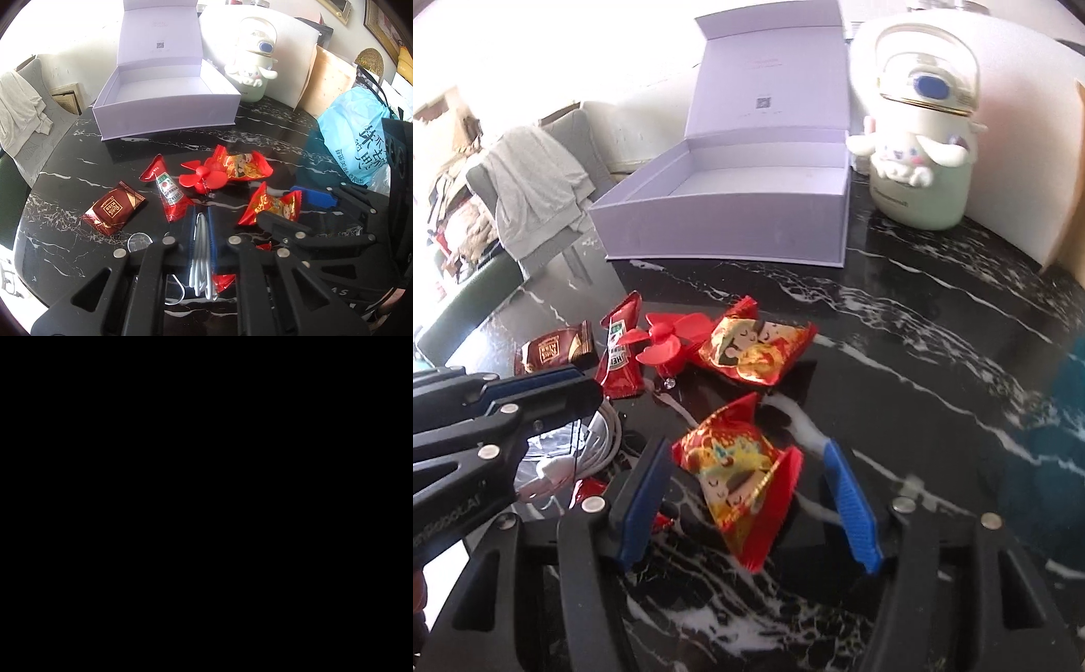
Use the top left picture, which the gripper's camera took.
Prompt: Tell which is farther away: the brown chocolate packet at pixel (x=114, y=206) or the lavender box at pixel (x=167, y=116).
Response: the lavender box

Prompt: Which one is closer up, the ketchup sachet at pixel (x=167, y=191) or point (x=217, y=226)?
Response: point (x=217, y=226)

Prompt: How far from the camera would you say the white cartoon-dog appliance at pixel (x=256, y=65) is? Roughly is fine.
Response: approx. 24 centimetres

